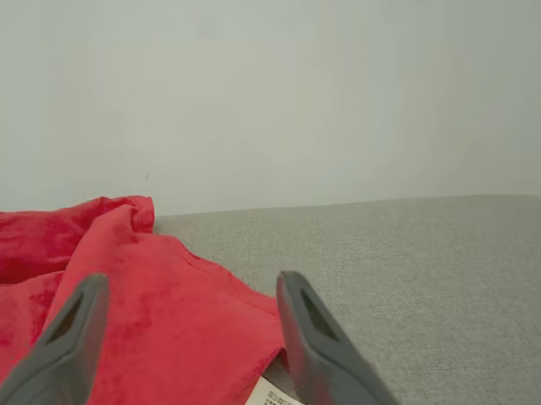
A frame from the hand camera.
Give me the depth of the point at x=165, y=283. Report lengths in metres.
The camera is 0.31 m from the point at x=165, y=283.
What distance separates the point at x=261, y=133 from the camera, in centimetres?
Maybe 64 cm.
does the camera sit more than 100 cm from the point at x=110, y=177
No
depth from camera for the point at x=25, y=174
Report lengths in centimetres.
63 cm or so.
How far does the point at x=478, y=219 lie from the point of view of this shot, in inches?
Its depth is about 17 in.
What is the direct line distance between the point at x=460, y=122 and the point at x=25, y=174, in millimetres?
~646 mm
